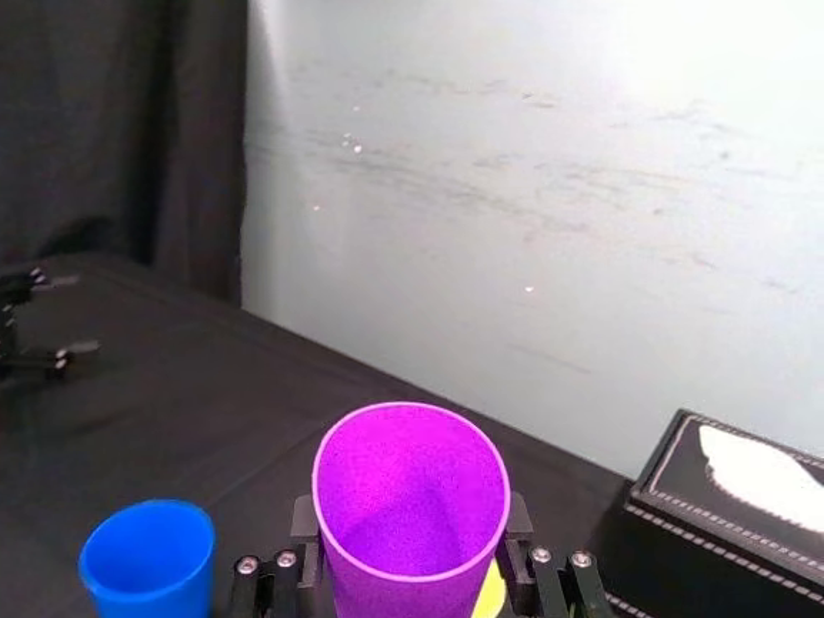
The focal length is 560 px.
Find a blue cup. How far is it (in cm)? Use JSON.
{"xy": [146, 557], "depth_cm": 31.9}
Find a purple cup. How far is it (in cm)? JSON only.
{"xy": [410, 478], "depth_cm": 19.4}
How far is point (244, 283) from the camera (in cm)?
114.6
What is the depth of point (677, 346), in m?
0.668
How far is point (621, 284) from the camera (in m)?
0.686
